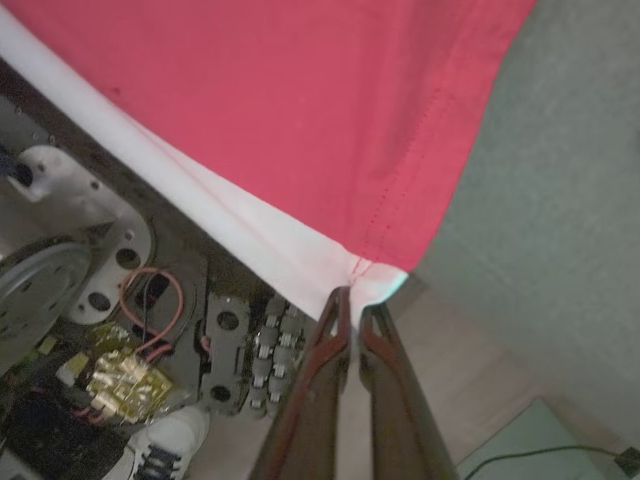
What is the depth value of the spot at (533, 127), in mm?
About 136 millimeters.
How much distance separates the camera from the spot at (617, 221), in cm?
About 14.4 centimeters.
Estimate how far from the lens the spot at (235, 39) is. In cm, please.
About 11.2 centimeters.
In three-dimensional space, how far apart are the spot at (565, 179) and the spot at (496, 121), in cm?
About 4.3 centimeters.
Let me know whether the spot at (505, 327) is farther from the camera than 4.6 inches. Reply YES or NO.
YES.
